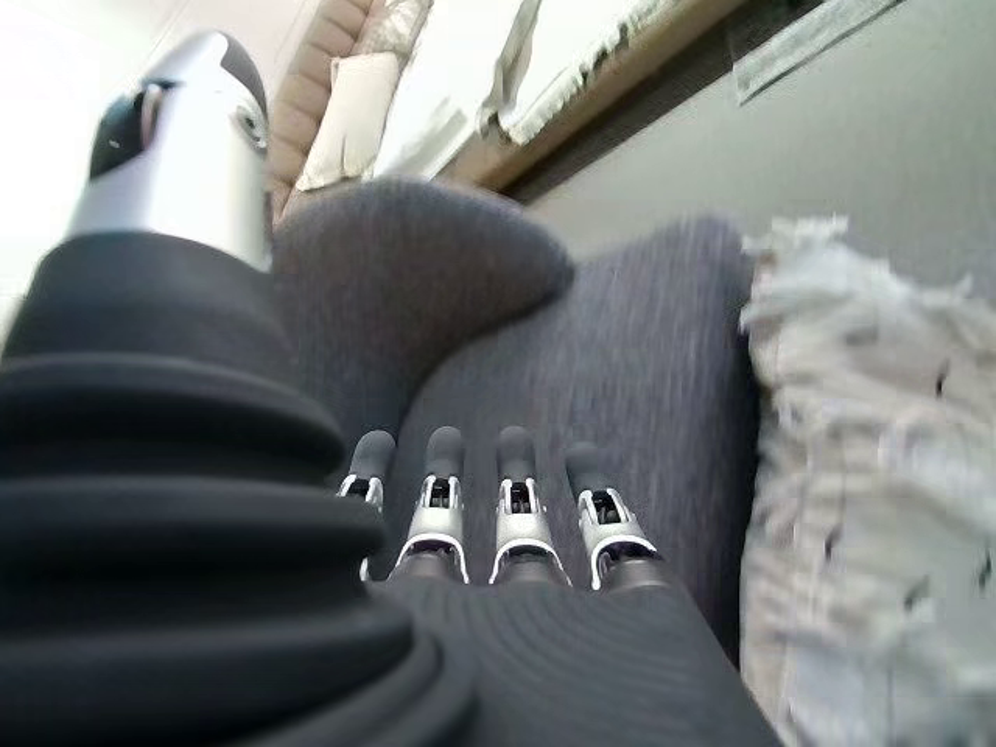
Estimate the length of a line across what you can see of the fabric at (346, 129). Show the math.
Real size ≈ 60.7 cm
Endpoints: (332, 182), (368, 55)
Size in pixels = sqrt((368 - 332)^2 + (182 - 55)^2) = 132 px
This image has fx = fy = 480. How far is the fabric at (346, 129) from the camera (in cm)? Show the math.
Depth = focal length * real size / size in pixels = 480 * 60.7 / 132 = 220.7 cm
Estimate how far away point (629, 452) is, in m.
0.454
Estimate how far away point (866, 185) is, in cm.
78.3
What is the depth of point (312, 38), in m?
2.339
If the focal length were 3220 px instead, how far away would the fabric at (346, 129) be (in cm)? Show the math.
Depth = focal length * real size / size in pixels = 3220 * 60.7 / 132 = 1480.7 cm
